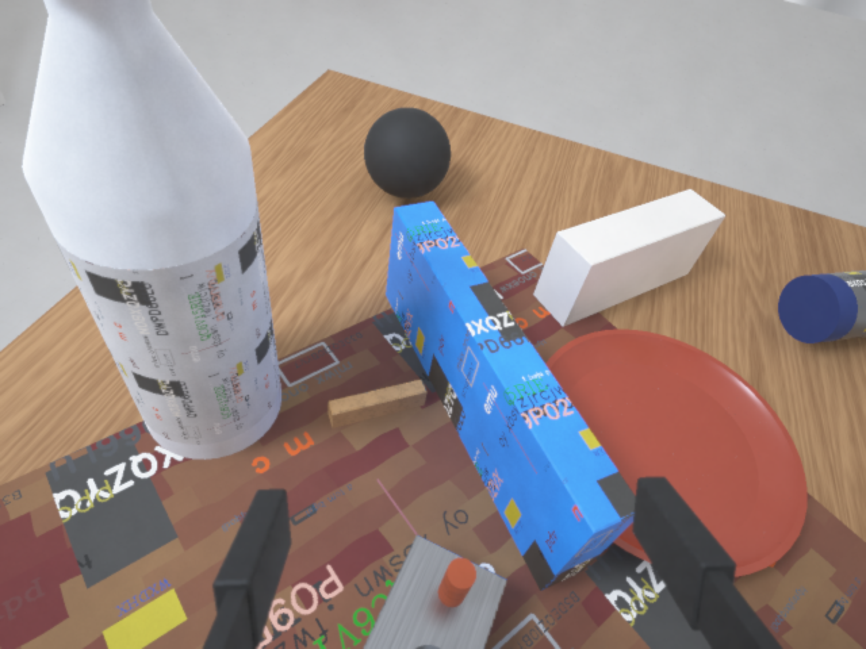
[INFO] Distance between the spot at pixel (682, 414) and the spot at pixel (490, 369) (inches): 6.0 inches
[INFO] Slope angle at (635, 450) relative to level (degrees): 0°
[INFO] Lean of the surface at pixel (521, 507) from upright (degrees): 0°
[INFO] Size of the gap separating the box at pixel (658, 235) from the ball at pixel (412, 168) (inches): 4.3 inches
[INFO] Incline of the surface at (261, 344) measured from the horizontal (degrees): 90°
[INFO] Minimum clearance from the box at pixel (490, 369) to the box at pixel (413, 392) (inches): 0.4 inches
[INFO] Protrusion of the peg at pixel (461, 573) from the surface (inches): 1.0 inches
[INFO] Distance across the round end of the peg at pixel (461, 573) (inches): 0.4 inches
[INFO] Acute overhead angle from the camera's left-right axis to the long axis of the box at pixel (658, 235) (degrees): 31°
